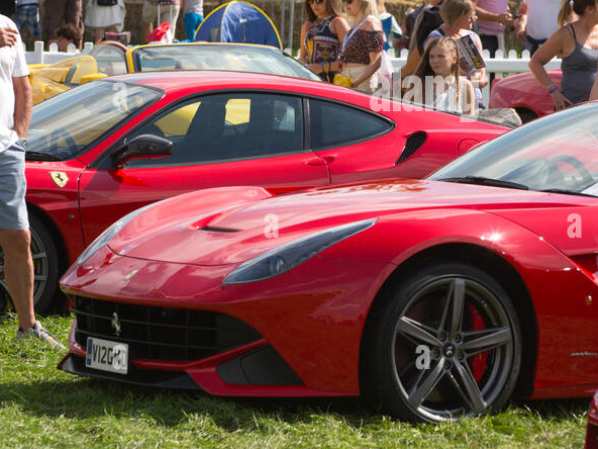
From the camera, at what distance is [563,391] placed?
597 cm

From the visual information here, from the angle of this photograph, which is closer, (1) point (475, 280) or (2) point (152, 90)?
(1) point (475, 280)

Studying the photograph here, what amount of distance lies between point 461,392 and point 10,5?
14850mm

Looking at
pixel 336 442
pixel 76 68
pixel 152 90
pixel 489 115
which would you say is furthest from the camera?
pixel 76 68

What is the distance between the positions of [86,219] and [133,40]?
13.6m

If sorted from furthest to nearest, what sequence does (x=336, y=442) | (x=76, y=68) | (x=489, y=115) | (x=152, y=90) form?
(x=76, y=68) > (x=489, y=115) > (x=152, y=90) > (x=336, y=442)

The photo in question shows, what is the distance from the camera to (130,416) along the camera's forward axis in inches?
231

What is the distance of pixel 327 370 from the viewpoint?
574cm

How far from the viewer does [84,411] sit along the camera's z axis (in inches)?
238

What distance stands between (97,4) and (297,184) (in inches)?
502

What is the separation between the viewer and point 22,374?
6669 millimetres

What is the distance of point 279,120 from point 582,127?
2.19 meters

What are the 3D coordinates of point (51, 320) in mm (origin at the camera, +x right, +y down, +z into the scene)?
(-1203, 462, 7788)

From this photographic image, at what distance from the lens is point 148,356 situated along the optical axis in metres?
6.05

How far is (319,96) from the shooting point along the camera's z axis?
8.49m

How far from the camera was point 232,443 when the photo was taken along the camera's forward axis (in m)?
5.50

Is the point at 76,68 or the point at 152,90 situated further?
the point at 76,68

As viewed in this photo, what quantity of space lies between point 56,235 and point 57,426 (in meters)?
2.21

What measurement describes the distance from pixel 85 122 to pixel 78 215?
68 cm

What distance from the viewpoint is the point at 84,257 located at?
6.60 meters

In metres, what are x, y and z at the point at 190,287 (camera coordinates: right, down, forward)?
(-0.40, 0.23, 5.87)

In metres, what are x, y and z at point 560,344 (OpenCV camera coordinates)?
(0.99, 0.45, 5.91)

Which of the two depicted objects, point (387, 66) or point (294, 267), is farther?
point (387, 66)
